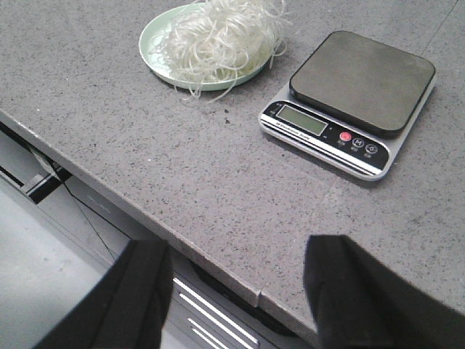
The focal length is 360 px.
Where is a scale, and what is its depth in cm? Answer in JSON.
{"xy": [347, 108], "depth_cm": 39.1}
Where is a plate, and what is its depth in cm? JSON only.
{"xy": [158, 25], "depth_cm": 52.2}
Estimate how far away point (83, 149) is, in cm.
39.9
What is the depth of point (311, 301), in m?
0.102
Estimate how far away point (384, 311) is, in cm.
7.7
